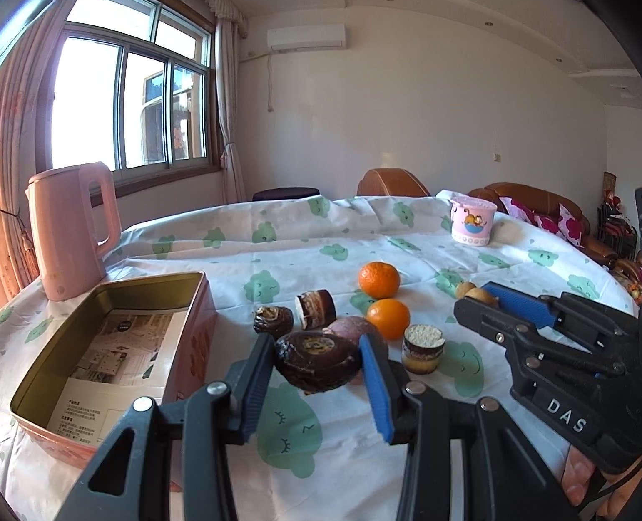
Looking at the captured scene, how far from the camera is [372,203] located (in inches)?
20.32

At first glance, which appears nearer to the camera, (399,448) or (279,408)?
(399,448)

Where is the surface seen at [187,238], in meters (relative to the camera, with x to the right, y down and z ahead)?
(-0.243, -0.044, 0.417)

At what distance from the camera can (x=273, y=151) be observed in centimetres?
239.8

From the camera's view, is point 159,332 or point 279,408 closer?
point 279,408

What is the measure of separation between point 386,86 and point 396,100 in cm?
17.6

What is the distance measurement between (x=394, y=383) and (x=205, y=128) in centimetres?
245.7

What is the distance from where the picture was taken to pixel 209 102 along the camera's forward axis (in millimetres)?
1860

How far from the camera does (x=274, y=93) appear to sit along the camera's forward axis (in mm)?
2167

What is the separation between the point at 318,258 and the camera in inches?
14.83

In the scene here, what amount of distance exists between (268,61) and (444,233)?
2657 millimetres

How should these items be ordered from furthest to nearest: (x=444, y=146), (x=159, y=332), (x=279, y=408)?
(x=444, y=146) > (x=159, y=332) > (x=279, y=408)

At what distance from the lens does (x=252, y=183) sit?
8.243 ft

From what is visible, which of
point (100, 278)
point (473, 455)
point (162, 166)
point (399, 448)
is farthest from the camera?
point (162, 166)

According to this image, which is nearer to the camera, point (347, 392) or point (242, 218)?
point (347, 392)

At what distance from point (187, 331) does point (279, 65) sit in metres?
2.82

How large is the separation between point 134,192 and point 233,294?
54.12 inches

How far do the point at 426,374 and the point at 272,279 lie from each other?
0.21 meters

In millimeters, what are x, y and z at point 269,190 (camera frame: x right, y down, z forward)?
(-482, -659, 2295)

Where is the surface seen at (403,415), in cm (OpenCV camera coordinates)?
(2.7, 4.9, 6.7)

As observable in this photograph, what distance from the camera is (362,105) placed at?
2.17 m

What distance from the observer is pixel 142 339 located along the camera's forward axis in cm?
20.0

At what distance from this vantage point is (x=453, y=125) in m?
2.13
